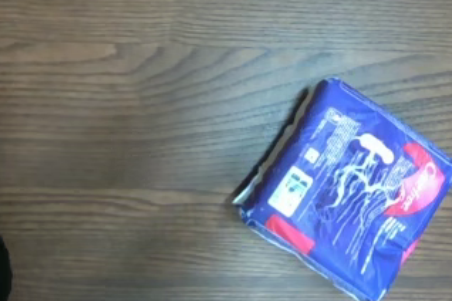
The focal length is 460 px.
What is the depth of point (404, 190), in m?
0.340
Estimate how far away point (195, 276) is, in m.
0.384
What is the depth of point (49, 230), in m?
0.381
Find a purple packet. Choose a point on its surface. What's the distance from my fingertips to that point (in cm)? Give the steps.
Where the fingertips would meet: pixel (239, 260), depth ≈ 9.5 cm
Purple packet: pixel (341, 196), depth ≈ 33.7 cm
Ahead = object depth − fingertip depth = 33.7 − 9.5 = 24.2 cm
Right of the fingertips ≈ 7.2 cm
Down from the fingertips ≈ 3.9 cm
Total distance = √(ahead² + right² + down²) = √(24.2² + 7.2² + 3.9²) = 25.5 cm
